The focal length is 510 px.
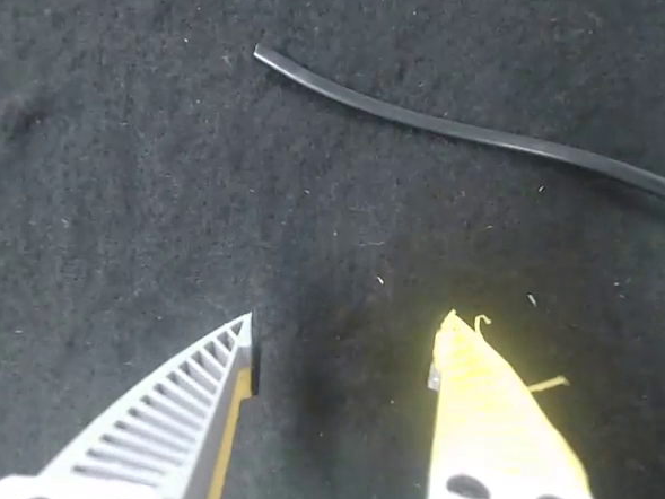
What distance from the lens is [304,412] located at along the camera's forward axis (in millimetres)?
143

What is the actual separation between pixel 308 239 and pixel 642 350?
95mm

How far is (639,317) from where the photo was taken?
0.143m

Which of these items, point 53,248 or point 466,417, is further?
point 53,248

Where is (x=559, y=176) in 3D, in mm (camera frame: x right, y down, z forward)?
(64, -21, 148)

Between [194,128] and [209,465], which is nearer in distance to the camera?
[209,465]

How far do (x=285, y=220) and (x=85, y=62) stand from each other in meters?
0.081

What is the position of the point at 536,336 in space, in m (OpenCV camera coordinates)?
(0.055, 0.024, 0.143)

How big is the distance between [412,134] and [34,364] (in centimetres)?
12.9

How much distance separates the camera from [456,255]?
0.480 feet

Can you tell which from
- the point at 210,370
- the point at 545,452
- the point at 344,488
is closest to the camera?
the point at 545,452

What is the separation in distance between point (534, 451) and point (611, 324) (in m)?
0.077

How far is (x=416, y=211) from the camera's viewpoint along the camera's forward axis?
0.148 meters

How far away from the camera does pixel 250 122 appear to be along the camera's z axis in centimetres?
15.3

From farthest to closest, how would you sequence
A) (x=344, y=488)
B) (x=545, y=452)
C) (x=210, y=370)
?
(x=344, y=488) → (x=210, y=370) → (x=545, y=452)

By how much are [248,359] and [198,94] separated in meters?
0.087

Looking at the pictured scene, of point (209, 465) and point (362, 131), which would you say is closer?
point (209, 465)

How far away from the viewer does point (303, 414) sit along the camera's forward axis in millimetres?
143

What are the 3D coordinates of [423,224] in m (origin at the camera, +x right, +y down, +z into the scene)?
(0.026, -0.007, 0.148)

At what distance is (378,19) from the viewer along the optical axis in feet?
0.509

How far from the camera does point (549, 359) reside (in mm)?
142

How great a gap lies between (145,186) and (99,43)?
4.9 centimetres

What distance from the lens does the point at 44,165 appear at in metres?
0.154
